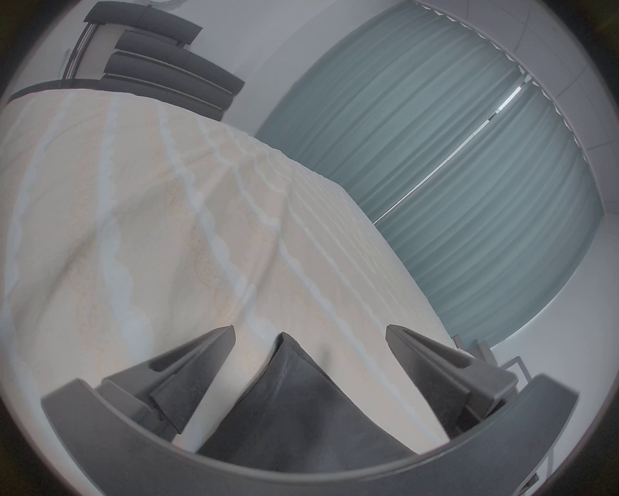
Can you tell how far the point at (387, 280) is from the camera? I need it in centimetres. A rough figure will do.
43 centimetres
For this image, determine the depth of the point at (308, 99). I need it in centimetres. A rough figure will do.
131 centimetres
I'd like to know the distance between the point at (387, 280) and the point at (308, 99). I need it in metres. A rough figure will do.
1.79 metres
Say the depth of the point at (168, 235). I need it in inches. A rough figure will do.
4 inches
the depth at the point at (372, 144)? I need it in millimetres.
1152 millimetres
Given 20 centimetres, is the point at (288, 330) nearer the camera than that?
yes
